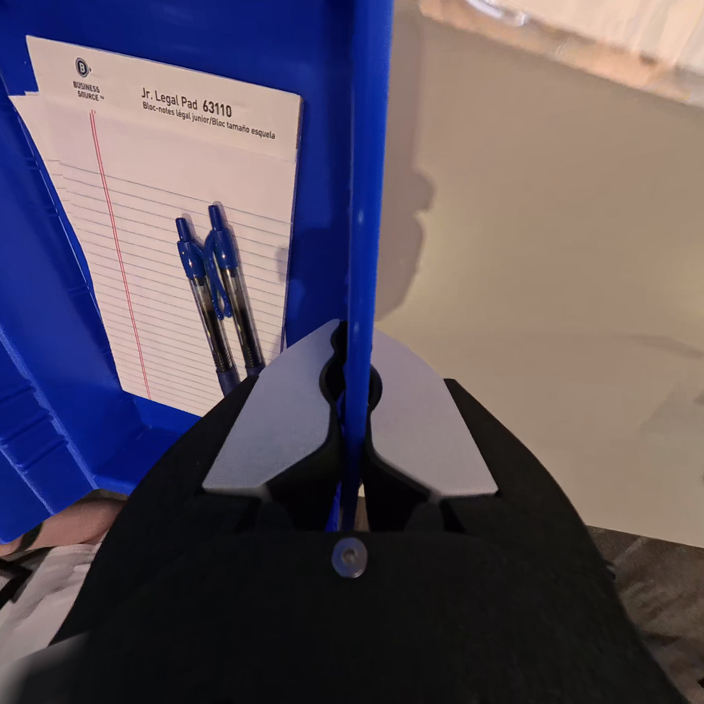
[request] How far is the spot at (464, 355) from me, looking through this camera in meters? A rough figure will do.
[reply] roughly 0.33 m
[request] How far is the spot at (420, 474) from me, looking through this camera in meters? A rough figure will do.
[reply] roughly 0.07 m
[request] How far is the spot at (393, 297) from me, looking through this camera in meters? A rough figure will do.
[reply] roughly 0.31 m
[request] How far is the spot at (26, 149) from me, looking through this camera in meters? A rough figure will do.
[reply] roughly 0.15 m
[request] How far is the spot at (590, 301) from me, looking through this camera in meters? A rough figure will do.
[reply] roughly 0.28 m
[request] How far is the spot at (402, 441) from me, looking through this camera in meters? A rough figure will do.
[reply] roughly 0.07 m
[request] Give the depth of the spot at (277, 270) relative to the camera. (Unit: meters) A rough figure will do.
[reply] roughly 0.16 m
[request] How far are the spot at (402, 441) and the spot at (26, 149) from each other in meters? A rough figure will do.
[reply] roughly 0.23 m
